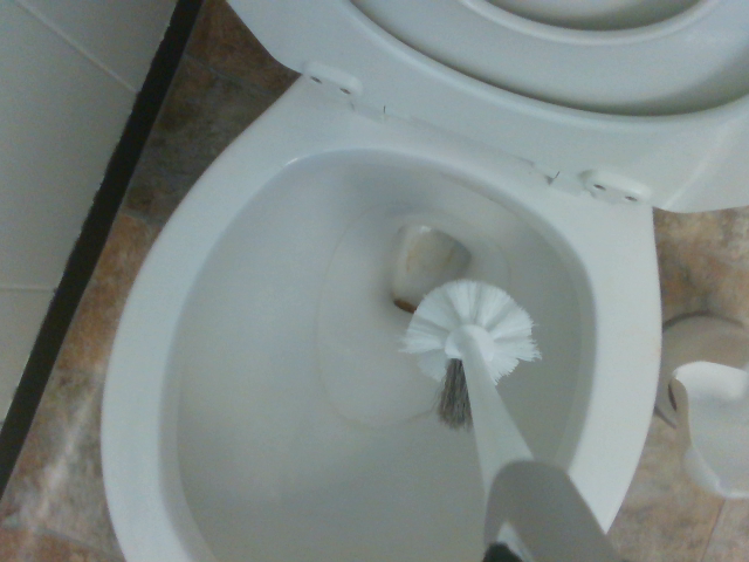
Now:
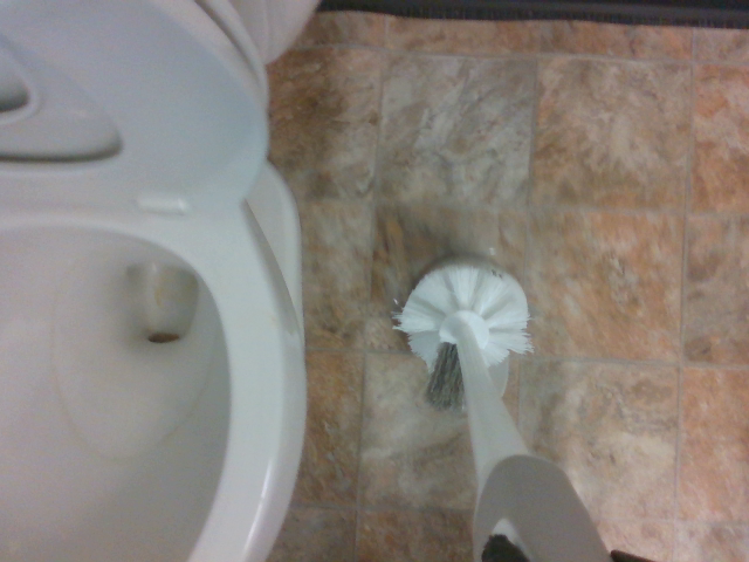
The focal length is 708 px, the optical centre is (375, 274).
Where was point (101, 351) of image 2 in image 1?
[356, 303]
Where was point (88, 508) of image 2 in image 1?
[320, 465]
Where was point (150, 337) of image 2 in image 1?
[395, 302]
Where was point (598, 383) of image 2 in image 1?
out of view
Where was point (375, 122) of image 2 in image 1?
hidden
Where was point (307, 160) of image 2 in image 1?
hidden
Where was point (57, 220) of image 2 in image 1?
[443, 164]
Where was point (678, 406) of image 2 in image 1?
out of view
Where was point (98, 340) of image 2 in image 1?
[356, 290]
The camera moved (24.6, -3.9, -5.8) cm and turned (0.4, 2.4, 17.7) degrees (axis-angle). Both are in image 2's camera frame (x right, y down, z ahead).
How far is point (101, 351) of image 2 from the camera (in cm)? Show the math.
In image 1: (356, 303)
Lens distortion: small
Without the rotation = (356, 303) rotated by (-0.4, -2.4, -17.7) degrees = (337, 317)
Parallax in x = 337 - 101 = 236 px
Pixels from centre = 337 - 375 = -38 px
Depth = (focal length × move right - pixels from centre × move ahead) / parallax = (708 × 24.6 - (-38) × (-5.8)) / 236 = (17416.8 - 220.4) / 236 = 17196.4 / 236 = 72.9 cm
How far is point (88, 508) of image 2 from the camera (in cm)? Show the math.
In image 1: (320, 465)
Lens distortion: small
Without the rotation = (320, 465) rotated by (-0.4, -2.4, -17.7) degrees = (352, 483)
Parallax in x = 352 - 88 = 264 px
Pixels from centre = 352 - 375 = -23 px
Depth = (focal length × move right - pixels from centre × move ahead) / parallax = (708 × 24.6 - (-23) × (-5.8)) / 264 = (17416.8 - 133.4) / 264 = 17283.4 / 264 = 65.5 cm
